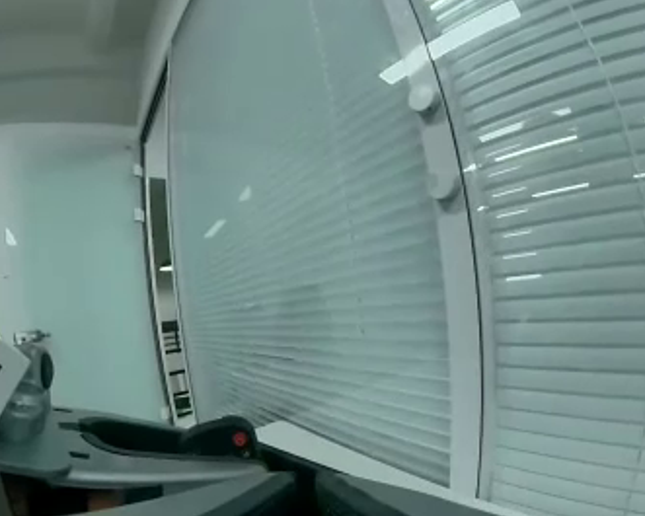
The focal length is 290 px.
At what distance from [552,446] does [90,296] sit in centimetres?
217.9

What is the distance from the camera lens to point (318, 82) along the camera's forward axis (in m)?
0.472

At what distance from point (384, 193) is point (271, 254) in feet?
0.903

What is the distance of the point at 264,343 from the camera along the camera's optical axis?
1.987ft

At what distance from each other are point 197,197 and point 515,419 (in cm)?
95.6

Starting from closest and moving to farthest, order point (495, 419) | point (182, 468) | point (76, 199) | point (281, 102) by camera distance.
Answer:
point (182, 468) < point (495, 419) < point (281, 102) < point (76, 199)

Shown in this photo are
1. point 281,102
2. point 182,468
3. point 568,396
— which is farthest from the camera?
point 281,102

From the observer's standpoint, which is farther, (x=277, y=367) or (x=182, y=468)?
(x=277, y=367)

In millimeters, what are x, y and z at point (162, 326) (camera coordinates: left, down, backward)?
(1090, 426, -1805)

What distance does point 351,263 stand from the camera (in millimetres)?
419

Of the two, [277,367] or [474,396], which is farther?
[277,367]

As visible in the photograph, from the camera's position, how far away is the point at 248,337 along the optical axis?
2.169 ft

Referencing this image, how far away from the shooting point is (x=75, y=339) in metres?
1.440

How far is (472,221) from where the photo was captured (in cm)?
28.7

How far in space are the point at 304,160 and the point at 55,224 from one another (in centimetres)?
195.0

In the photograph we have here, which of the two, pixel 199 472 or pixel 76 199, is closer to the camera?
pixel 199 472

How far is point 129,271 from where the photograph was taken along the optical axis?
176.1cm

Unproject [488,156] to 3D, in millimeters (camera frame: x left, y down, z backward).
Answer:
(-163, -107, -281)

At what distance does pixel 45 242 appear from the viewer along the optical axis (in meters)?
1.463

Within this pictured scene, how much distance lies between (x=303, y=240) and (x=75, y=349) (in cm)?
184.4

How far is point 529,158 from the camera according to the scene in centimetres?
25.1

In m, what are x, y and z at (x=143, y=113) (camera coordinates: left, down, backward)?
(1.156, -1.018, -1.773)

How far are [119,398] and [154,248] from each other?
1043 millimetres
